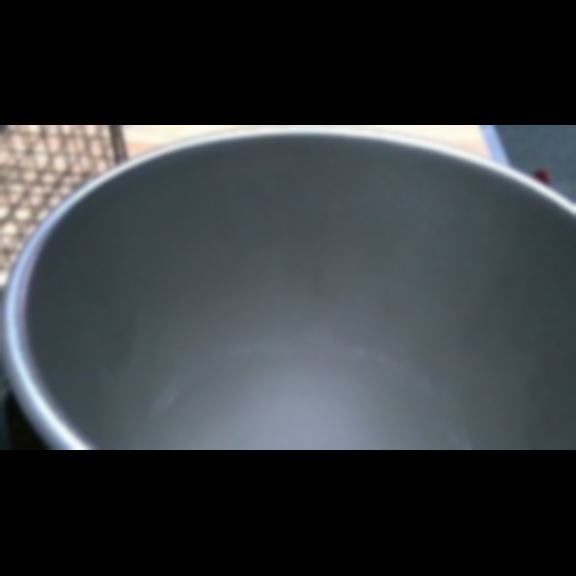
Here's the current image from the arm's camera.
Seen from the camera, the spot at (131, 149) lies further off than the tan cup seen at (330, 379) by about 8.0 in.
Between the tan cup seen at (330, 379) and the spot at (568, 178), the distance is 66.2 in.
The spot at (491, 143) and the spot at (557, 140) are 11.5 in apart.
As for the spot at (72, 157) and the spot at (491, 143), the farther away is the spot at (491, 143).
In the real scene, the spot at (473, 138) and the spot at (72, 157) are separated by 10.4 in, point to point.
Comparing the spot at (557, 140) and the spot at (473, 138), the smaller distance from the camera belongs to the spot at (473, 138).
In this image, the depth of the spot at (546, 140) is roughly 68.6 in.
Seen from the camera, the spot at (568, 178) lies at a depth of 61.5 in.
